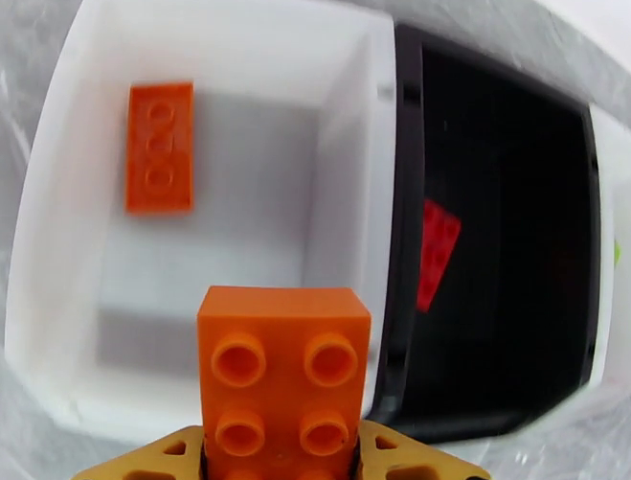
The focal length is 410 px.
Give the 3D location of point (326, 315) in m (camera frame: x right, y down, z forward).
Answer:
(0.002, 0.013, 0.068)

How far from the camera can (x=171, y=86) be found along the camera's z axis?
17.6 cm

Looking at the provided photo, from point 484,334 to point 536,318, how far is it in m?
0.039

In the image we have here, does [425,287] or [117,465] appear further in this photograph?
[425,287]

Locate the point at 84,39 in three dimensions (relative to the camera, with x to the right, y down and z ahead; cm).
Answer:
(-7.8, -7.0, 10.7)

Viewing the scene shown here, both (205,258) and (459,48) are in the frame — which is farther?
(205,258)

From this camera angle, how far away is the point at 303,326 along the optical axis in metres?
0.067

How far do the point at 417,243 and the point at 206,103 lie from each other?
5.01 inches

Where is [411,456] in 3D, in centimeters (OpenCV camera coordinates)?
(2.0, 4.3, 7.0)

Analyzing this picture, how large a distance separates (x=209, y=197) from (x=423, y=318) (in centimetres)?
12.8

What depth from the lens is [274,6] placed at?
12.6 centimetres

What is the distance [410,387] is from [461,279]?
0.219 ft

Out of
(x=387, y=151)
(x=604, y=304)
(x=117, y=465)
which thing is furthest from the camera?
(x=604, y=304)

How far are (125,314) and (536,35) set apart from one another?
1.187ft

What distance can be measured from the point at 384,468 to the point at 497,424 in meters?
0.142

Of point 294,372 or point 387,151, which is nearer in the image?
point 294,372

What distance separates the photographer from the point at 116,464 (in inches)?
2.47

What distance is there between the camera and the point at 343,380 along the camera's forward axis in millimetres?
67

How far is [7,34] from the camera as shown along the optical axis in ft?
0.542

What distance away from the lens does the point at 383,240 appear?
125 millimetres

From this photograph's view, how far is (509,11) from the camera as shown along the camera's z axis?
0.258 metres

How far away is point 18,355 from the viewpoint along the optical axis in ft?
0.313

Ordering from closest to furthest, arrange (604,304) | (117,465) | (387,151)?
(117,465)
(387,151)
(604,304)
